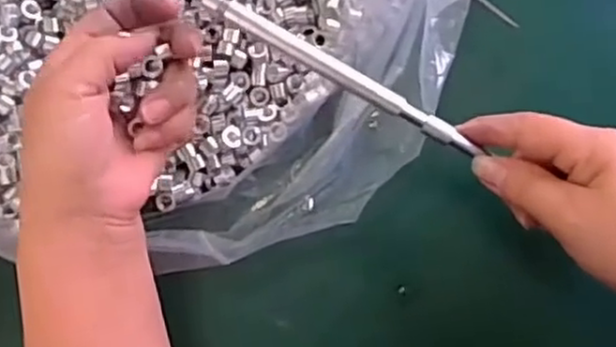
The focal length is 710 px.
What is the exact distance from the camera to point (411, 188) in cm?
45.2

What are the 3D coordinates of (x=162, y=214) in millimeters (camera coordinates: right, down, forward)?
(-90, 25, 446)

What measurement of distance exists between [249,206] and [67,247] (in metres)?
0.13

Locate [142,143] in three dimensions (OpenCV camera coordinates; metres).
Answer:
(-0.089, -0.016, 0.387)

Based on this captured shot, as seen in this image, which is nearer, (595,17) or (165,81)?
(165,81)

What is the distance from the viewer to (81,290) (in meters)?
0.36

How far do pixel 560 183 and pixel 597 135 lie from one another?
3.1 cm

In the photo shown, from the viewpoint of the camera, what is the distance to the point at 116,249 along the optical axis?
1.215 feet

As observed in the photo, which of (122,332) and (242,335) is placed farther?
(242,335)

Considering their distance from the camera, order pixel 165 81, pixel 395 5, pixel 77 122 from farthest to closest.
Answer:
1. pixel 395 5
2. pixel 165 81
3. pixel 77 122

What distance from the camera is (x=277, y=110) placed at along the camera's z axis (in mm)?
443

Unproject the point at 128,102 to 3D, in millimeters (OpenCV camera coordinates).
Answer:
(-97, -39, 386)

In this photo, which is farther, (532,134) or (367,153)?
(367,153)

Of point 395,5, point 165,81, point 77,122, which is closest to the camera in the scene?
point 77,122

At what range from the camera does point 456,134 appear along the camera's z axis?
37.8 cm

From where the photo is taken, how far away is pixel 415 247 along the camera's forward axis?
455mm

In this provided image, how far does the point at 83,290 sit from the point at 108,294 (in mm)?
12

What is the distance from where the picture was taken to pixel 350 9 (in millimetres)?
419

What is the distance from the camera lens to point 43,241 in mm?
354

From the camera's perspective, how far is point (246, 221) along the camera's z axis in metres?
0.44

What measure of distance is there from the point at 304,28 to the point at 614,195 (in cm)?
20.8

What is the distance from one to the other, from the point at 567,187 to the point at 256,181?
0.634 ft

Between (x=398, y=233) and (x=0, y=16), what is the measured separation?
0.931ft
